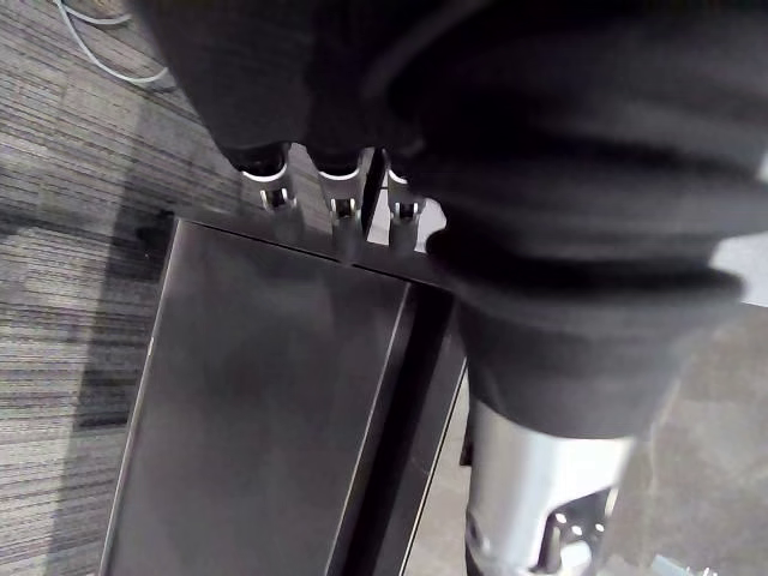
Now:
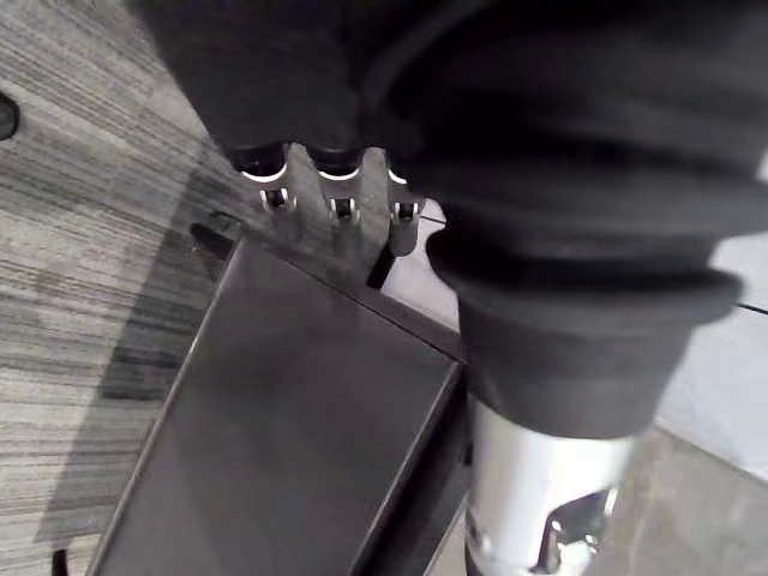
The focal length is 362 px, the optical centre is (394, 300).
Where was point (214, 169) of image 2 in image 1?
[151, 166]
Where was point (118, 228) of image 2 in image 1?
[58, 244]
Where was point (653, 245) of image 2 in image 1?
on the gripper
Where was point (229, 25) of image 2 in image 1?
on the gripper
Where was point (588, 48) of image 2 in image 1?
on the gripper
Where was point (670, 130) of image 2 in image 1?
on the gripper
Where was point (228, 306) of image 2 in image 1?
[175, 296]
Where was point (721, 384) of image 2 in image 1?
hidden
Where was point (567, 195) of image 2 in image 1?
on the gripper
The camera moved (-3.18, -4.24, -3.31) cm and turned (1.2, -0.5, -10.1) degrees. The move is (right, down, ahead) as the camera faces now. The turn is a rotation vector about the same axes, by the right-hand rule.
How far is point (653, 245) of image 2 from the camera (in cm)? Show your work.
In image 1: it moves with the camera, so can't triangulate
Depth ≈ 4.9 cm
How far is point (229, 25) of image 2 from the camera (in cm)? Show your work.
In image 1: it moves with the camera, so can't triangulate
Depth ≈ 5.4 cm
